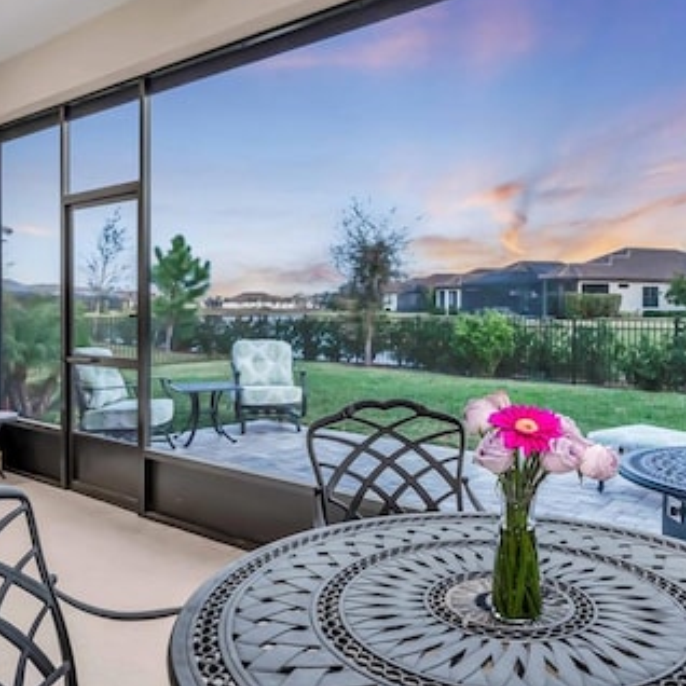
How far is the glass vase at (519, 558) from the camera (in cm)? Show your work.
Edge pixels: (517, 499), (516, 622)
Actual span ≈ 21.3 cm
Apparent span = √((517 − 516)² + (622 − 499)²) = 123 px
Focal length ≈ 700 px
Distance = focal length × actual span / apparent span = 700 × 21.3 / 123 = 121.2 cm
